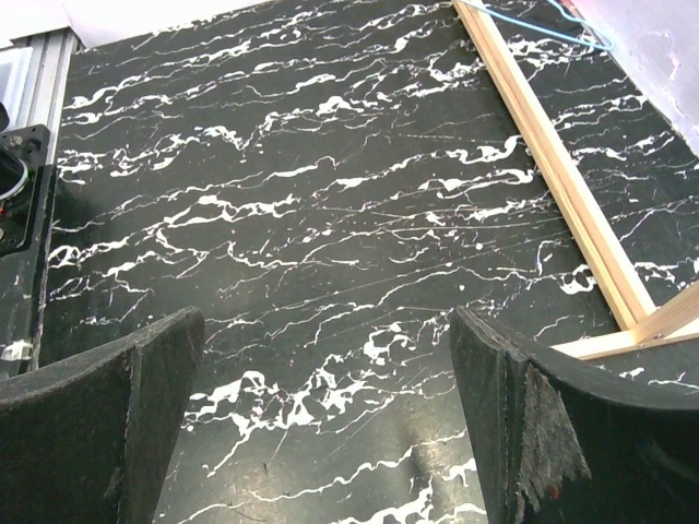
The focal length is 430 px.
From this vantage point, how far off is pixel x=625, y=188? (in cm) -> 43.8 cm
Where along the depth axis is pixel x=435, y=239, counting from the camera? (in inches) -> 17.0 in
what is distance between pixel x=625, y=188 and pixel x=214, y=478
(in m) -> 0.477 m
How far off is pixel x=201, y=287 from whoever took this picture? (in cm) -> 43.3 cm
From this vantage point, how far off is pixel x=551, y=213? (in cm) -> 43.2 cm
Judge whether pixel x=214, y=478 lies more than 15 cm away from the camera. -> yes
